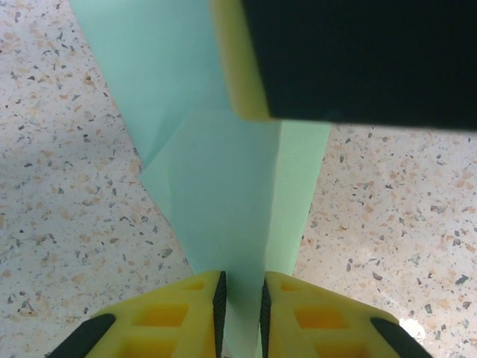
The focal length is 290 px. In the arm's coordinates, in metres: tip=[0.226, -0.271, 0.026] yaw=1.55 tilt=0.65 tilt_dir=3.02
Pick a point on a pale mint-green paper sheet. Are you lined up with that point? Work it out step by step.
Pale mint-green paper sheet: pixel (231, 180)
Spot straight below the gripper: (242, 285)
Offset right in the picture ≈ -0.004 m
Offset up in the picture ≈ 0.037 m
Picture right, in the arm's axes = (cos(yaw), sin(yaw)) = (cos(1.55), sin(1.55)) = (0.021, 1.000)
Picture up, in the arm's axes = (-sin(yaw), cos(yaw)) = (-1.000, 0.021)
Move = offset right * picture right + offset up * picture up = -0.004 * (0.021, 1.000) + 0.037 * (-1.000, 0.021) = (-0.037, -0.003) m
New position = tip + move = (0.226, -0.271) + (-0.037, -0.003) = (0.189, -0.274) m
Distance to move = sqrt((-0.037)^2 + (-0.003)^2) = 0.037 m
Lined up (within 0.02 m)? 0.037 >= 0.02, so no
